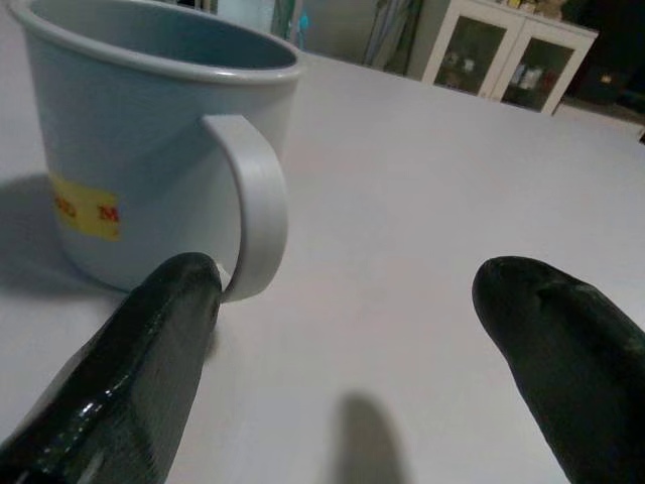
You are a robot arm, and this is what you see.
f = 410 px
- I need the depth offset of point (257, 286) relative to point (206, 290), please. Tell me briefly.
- Relative to point (206, 290), point (257, 286) is further back by 0.020m.
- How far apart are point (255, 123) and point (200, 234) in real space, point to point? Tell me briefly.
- Taking depth into account, point (255, 123) and point (200, 234) are 0.038m apart.
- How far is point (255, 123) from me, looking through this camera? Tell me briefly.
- Point (255, 123) appears at a camera distance of 0.118m.
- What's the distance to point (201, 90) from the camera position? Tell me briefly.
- The camera sees point (201, 90) at a depth of 0.103m.
